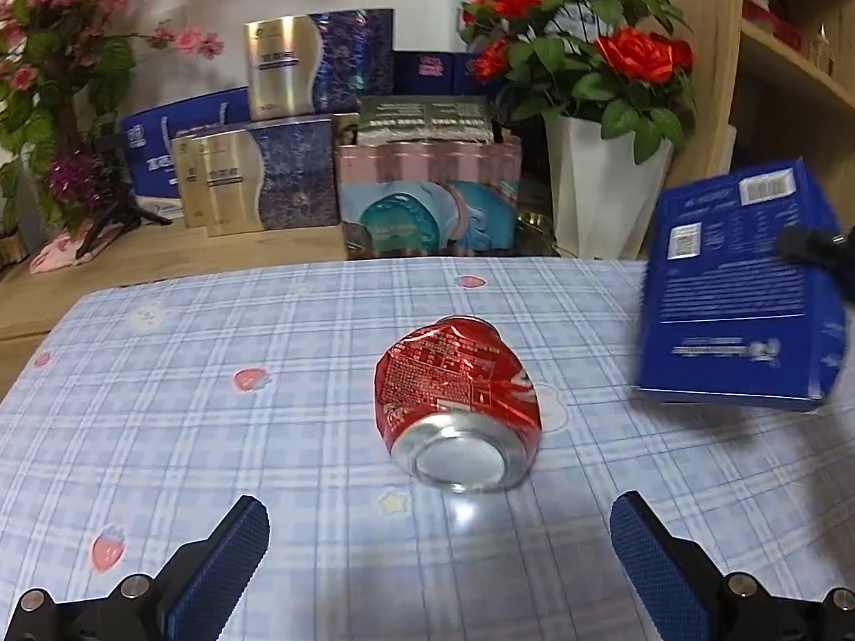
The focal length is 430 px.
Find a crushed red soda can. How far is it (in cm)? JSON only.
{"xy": [457, 405], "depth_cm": 19.8}
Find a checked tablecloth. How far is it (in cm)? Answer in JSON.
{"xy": [232, 440], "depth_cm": 24.6}
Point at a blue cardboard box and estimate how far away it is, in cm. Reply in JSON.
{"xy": [742, 289], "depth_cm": 19.1}
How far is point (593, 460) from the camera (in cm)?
24.5
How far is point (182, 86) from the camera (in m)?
0.560
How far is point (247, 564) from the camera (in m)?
0.092
